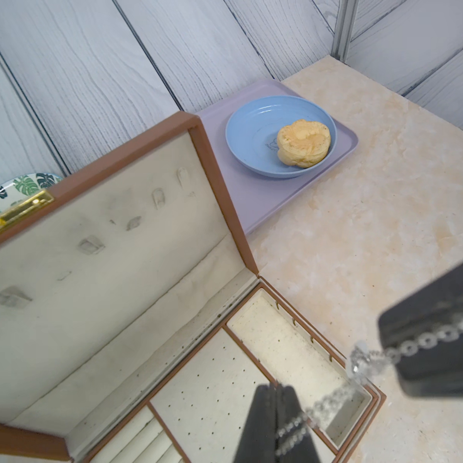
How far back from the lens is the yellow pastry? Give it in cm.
Looks like 43.4 centimetres.

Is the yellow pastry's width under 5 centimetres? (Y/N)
N

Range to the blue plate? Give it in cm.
Looks like 50.9 centimetres.

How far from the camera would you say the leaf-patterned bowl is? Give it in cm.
I'd estimate 38.2 centimetres.

